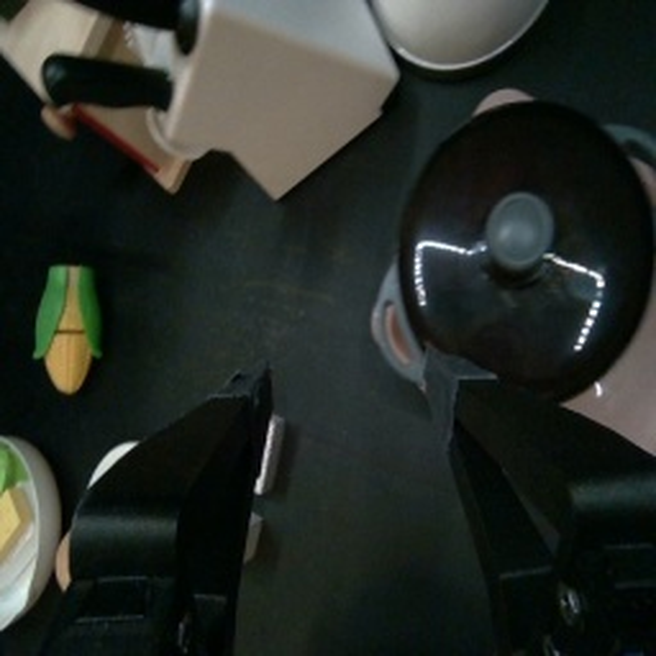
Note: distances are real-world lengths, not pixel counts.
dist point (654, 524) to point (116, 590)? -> 3.8 inches
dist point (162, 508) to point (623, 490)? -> 3.3 inches
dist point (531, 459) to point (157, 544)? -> 2.9 inches
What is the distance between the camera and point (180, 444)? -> 3.5 inches
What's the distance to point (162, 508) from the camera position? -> 2.8 inches
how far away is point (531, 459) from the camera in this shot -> 3.3 inches
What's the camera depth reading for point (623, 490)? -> 2.8 inches
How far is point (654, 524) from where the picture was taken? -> 2.8 inches
